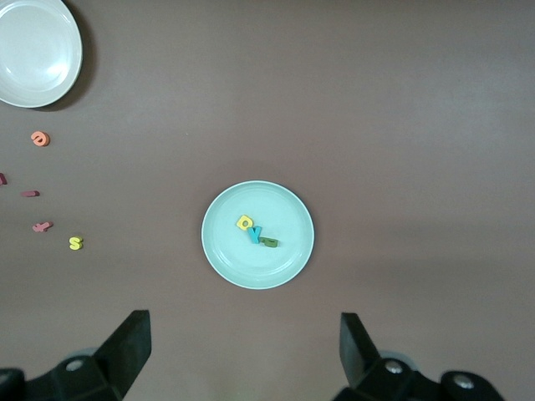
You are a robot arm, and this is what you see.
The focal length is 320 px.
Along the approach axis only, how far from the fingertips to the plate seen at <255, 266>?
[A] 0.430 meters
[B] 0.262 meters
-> [A]
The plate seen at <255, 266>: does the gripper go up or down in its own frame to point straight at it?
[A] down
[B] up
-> [A]
